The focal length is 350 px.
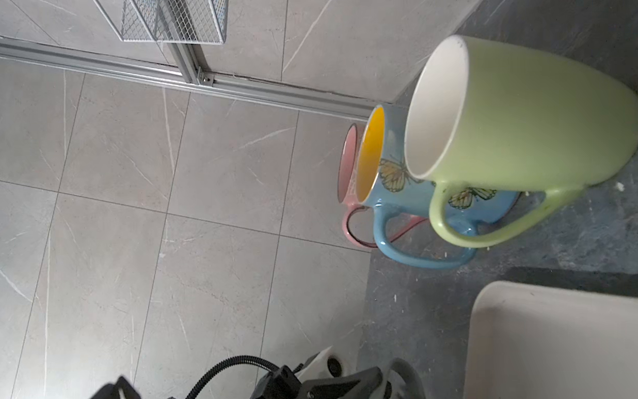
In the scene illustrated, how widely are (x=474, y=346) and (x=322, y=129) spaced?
0.558 metres

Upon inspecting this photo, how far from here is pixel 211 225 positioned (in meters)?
0.726

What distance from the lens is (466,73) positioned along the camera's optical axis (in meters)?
0.204

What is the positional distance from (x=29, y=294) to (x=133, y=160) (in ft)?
1.143

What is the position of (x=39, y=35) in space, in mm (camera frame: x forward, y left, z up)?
(652, 600, 331)

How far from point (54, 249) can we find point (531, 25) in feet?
2.812

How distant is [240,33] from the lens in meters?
0.593

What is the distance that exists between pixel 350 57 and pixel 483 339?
1.557 feet

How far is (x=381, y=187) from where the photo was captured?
0.987ft

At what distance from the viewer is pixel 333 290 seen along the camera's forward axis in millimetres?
747

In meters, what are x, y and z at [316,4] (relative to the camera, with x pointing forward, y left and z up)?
(0.511, 0.009, 0.263)

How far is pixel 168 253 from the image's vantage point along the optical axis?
27.70 inches

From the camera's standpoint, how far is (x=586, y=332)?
23.3 centimetres

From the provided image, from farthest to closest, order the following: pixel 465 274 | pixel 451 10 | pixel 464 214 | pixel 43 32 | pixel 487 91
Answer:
pixel 43 32 → pixel 451 10 → pixel 465 274 → pixel 464 214 → pixel 487 91

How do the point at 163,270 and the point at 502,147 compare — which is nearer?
the point at 502,147

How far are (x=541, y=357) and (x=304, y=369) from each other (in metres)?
0.204

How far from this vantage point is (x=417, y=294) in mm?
461

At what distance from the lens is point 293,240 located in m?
0.749

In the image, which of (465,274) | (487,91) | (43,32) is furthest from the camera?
(43,32)

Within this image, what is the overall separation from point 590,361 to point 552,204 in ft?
0.275

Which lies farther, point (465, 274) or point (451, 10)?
point (451, 10)

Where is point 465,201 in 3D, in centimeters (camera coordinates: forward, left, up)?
(30.9, -11.4, -0.2)

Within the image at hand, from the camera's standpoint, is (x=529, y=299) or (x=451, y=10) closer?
(x=529, y=299)
